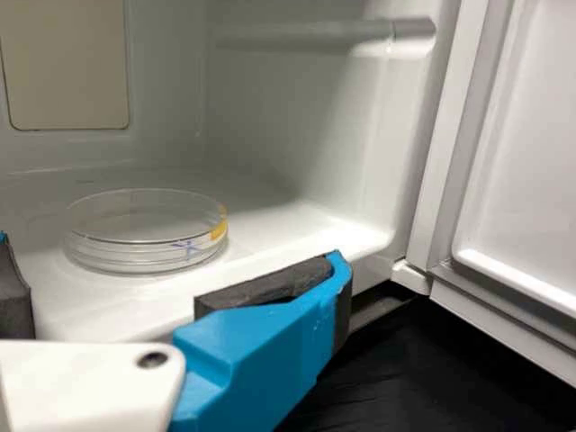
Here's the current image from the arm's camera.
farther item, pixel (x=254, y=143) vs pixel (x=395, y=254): pixel (x=254, y=143)
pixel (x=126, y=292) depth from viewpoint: 19.7 centimeters
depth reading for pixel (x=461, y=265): 26.0 centimeters
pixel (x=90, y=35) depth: 35.7 centimeters
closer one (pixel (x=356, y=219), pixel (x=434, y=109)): pixel (x=434, y=109)
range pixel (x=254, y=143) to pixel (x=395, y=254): 17.7 centimeters
